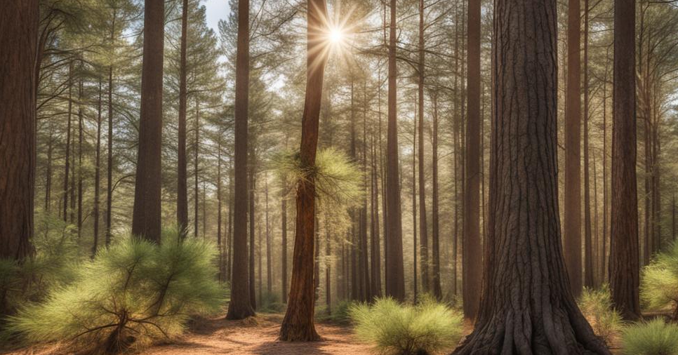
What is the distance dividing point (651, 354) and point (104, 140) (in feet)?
74.7

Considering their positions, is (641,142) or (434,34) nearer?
(434,34)

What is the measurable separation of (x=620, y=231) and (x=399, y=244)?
640 centimetres

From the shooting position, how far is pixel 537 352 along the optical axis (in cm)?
413

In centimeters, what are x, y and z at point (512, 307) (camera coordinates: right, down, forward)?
(169, 127, 437)

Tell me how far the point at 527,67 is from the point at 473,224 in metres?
5.77

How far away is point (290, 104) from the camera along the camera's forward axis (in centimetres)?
1935

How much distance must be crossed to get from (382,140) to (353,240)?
5.24 meters

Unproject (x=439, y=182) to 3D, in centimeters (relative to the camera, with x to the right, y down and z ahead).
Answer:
(598, 26, 2649)

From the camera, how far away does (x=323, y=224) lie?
791 cm

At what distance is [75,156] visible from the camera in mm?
19700

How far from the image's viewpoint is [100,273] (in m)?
5.44

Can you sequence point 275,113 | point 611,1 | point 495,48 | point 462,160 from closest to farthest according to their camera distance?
point 495,48 → point 611,1 → point 462,160 → point 275,113

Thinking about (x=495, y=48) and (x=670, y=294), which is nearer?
(x=495, y=48)

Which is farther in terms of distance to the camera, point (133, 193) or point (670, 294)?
point (133, 193)

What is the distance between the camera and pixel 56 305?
5065 millimetres

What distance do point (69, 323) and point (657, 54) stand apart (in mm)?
18243

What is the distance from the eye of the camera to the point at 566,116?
36.5 feet

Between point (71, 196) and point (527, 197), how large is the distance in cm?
2166

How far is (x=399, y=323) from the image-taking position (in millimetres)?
4662

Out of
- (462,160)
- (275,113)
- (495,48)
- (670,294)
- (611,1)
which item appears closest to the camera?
(495,48)

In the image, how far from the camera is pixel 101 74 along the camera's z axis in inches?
601

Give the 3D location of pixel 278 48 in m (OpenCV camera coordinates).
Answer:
(-1.73, -3.73, 12.70)
